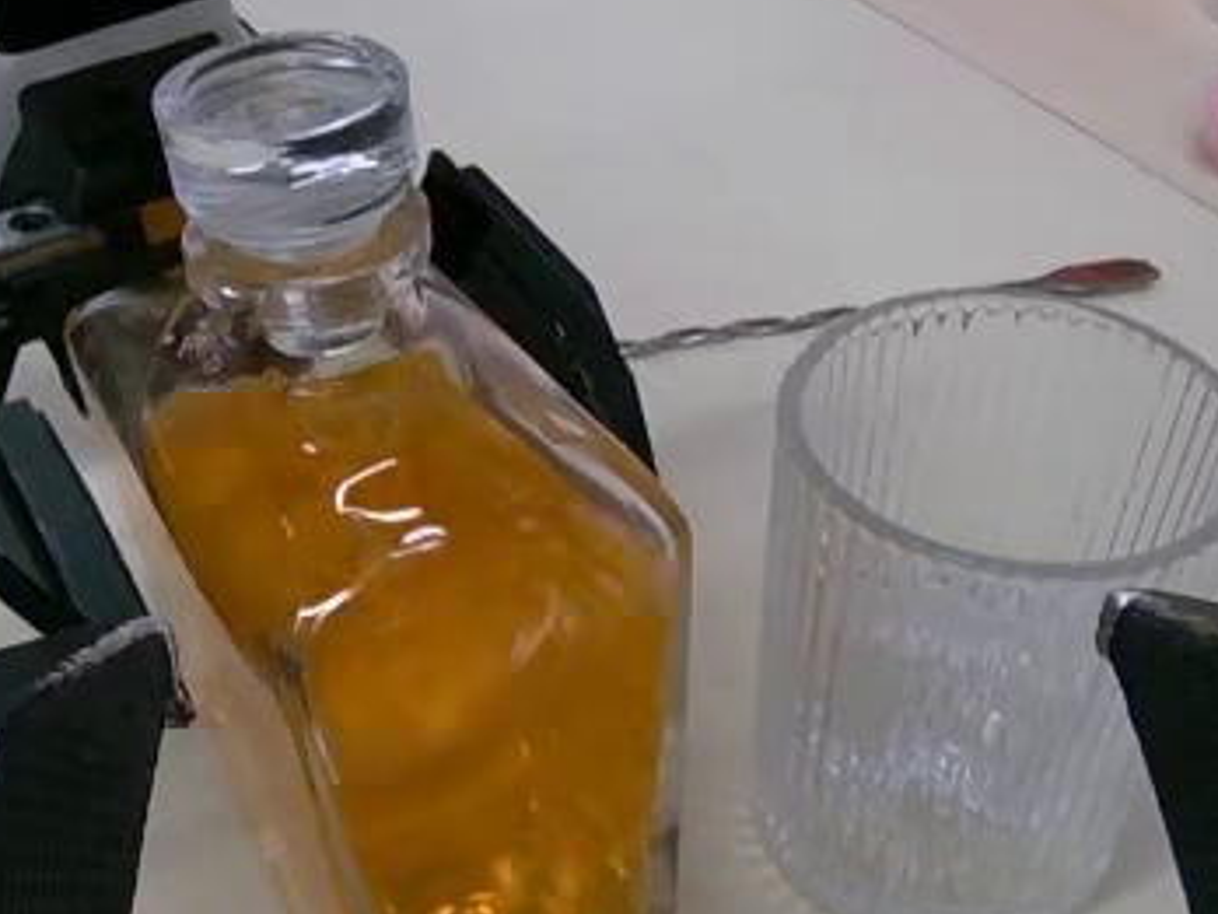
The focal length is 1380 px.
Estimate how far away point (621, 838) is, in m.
0.19
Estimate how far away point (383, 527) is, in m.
0.16
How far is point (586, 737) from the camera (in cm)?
17.3
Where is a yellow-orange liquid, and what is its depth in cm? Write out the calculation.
Position in the image: (446, 614)
Edge pixels: (305, 741), (675, 573)
Size in the image = √((675 - 305)² + (741 - 573)²) = 406 px
Physical size ≈ 4.8 cm
Depth = focal length × physical size / size in the image = 1380 × 4.8 / 406 = 16.3 cm
